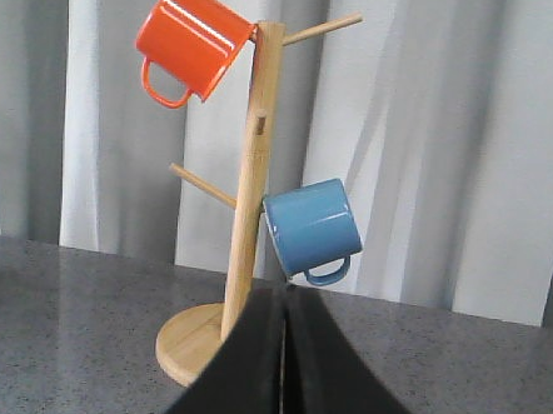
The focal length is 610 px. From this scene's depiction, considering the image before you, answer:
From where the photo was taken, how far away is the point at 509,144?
24.30 inches

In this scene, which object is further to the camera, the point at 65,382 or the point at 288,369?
the point at 65,382

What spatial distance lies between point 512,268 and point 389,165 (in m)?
0.17

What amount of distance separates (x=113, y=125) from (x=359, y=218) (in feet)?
0.94

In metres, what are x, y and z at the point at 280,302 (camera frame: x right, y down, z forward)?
(0.001, 0.016, 0.106)

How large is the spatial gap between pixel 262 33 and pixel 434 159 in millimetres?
269

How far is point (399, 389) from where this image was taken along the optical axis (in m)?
0.54

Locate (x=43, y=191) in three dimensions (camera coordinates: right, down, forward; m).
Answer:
(-0.276, -0.018, 0.736)

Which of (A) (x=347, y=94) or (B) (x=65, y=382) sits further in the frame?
(A) (x=347, y=94)

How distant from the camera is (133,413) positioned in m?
0.47

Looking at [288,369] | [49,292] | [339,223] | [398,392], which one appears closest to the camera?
[288,369]

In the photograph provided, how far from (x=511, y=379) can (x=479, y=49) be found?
0.32 metres

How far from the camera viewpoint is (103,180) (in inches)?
27.13

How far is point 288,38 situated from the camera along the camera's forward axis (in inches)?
18.58

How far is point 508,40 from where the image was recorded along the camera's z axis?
59.4 centimetres

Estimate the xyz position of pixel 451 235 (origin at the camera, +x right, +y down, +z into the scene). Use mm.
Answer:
(194, 32, 686)

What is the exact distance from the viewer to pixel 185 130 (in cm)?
67.9

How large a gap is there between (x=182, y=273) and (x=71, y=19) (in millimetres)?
290

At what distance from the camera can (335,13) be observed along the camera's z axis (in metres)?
0.61

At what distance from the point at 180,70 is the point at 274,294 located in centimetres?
37.8

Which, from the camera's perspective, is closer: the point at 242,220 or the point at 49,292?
the point at 242,220

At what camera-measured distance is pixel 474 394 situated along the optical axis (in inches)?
21.62

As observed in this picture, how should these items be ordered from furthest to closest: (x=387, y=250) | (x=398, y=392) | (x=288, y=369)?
(x=387, y=250), (x=398, y=392), (x=288, y=369)
